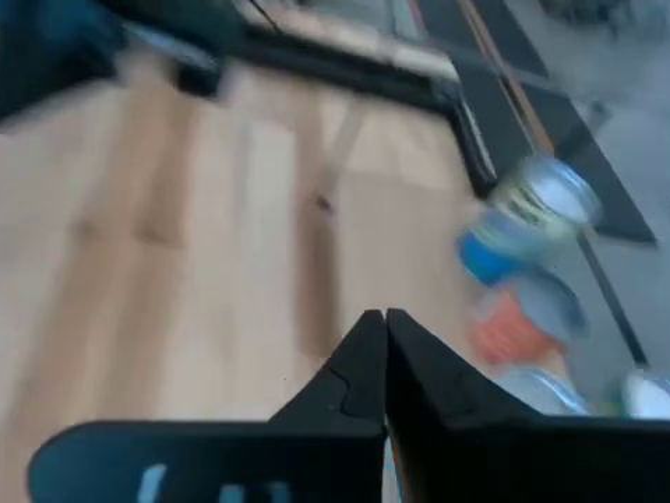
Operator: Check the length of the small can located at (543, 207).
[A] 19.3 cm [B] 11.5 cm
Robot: B
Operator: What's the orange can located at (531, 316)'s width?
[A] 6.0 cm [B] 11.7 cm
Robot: A
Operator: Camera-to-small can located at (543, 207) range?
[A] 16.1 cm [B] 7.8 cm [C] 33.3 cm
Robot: C
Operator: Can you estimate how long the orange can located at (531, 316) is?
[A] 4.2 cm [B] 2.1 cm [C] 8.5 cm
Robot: C
